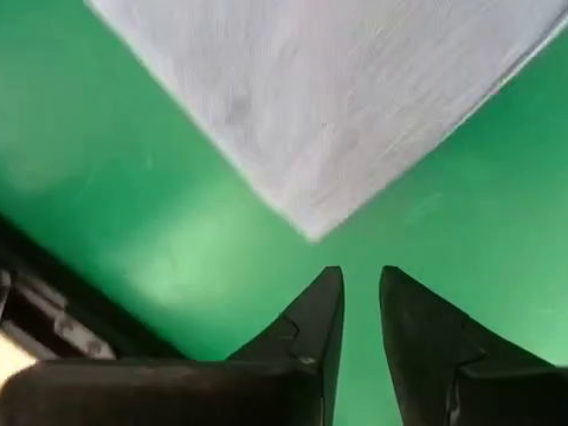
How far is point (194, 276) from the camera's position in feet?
0.706

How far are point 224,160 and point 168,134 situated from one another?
1.19 inches

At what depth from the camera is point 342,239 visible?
0.177 meters

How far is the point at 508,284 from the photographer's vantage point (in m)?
0.159

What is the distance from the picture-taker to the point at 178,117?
0.595 feet

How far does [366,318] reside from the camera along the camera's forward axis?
7.45 inches

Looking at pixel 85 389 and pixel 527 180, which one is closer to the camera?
pixel 85 389

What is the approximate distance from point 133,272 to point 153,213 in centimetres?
4.5

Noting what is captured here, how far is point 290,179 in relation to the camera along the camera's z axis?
0.569ft

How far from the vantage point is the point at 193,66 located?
0.553 feet

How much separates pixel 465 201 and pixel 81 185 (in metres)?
0.196

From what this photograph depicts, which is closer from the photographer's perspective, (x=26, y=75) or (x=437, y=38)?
(x=437, y=38)

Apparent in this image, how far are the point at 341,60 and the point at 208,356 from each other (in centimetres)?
18.3

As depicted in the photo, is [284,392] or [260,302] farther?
[260,302]

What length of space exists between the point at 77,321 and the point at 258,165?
14.2 centimetres

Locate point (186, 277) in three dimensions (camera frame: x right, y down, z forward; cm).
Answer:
(-5.4, 3.6, 21.7)

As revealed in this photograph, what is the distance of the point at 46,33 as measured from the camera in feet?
0.618

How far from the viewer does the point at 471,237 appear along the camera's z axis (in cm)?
15.6

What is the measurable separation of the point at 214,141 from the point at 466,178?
0.111 metres

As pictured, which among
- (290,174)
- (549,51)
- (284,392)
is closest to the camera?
(284,392)

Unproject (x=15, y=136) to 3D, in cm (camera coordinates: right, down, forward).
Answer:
(-14.6, -4.2, 21.9)

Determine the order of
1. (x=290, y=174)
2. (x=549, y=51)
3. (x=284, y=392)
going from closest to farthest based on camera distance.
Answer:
(x=284, y=392) → (x=549, y=51) → (x=290, y=174)

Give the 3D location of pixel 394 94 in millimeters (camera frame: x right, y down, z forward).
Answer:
(43, -46, 145)
